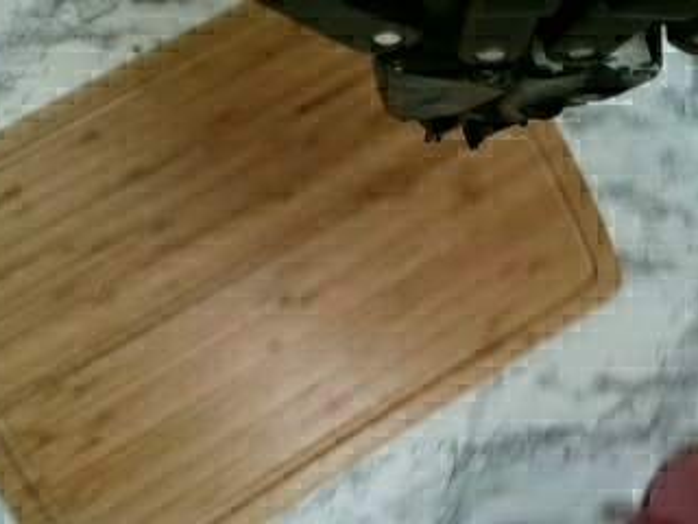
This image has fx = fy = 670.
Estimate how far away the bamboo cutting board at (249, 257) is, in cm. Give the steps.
Real size ≈ 29.8 cm
Edges: (144, 58), (356, 459)
Size in the image = √((356 - 144)² + (459 - 58)²) = 454 px
Depth = focal length × real size / size in the image = 670 × 29.8 / 454 = 44.0 cm
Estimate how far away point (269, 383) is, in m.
0.423
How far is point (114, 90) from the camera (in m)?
0.448
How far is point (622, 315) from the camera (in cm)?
46.4
